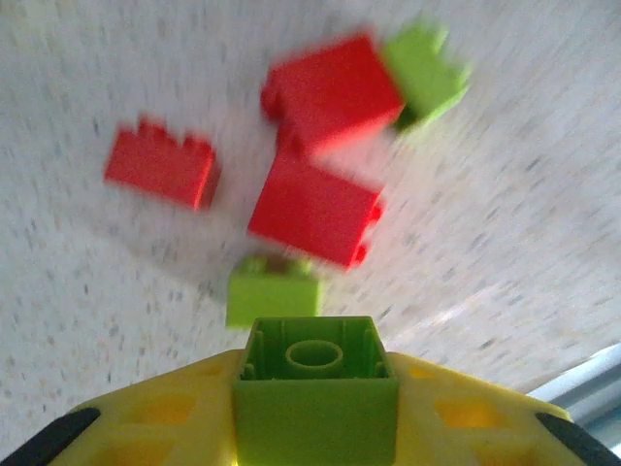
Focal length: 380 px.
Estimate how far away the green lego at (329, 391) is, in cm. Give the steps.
Physical size ≈ 3.2 cm
Endpoints: (233, 391), (397, 391)
Size in pixels = 397 - 233 = 164 px
Depth = focal length * physical size / size in pixels = 380 * 3.2 / 164 = 7.4 cm
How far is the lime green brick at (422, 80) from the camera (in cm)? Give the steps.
Physical size ≈ 3.2 cm
Endpoints: (397, 35), (441, 114)
Size in pixels = sqrt((441 - 397)^2 + (114 - 35)^2) = 90 px
Depth = focal length * physical size / size in pixels = 380 * 3.2 / 90 = 13.5 cm
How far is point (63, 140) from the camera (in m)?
0.148
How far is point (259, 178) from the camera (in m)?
0.158
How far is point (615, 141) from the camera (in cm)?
17.7
